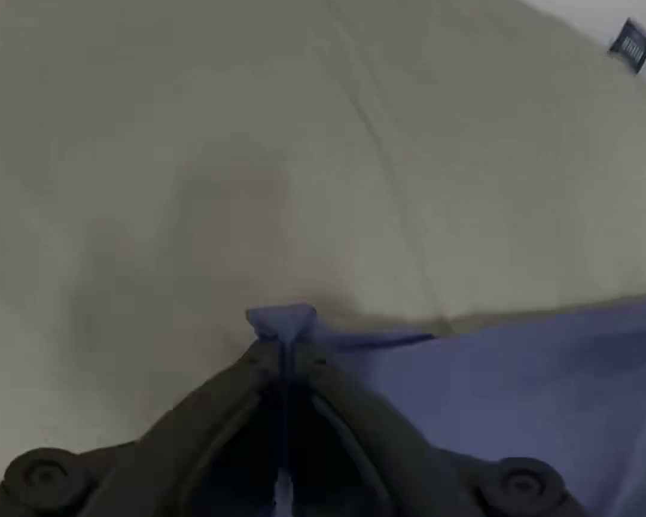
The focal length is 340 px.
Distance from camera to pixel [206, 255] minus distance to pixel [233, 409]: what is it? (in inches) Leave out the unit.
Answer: 2.8
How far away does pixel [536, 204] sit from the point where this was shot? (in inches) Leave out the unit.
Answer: 9.4
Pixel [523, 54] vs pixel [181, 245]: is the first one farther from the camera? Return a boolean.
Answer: true
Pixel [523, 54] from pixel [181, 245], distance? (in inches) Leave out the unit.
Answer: 23.4
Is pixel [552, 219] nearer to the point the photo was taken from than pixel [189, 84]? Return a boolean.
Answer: false
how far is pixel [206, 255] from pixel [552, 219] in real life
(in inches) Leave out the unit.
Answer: 10.3
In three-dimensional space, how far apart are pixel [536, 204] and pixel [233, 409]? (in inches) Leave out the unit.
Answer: 10.4
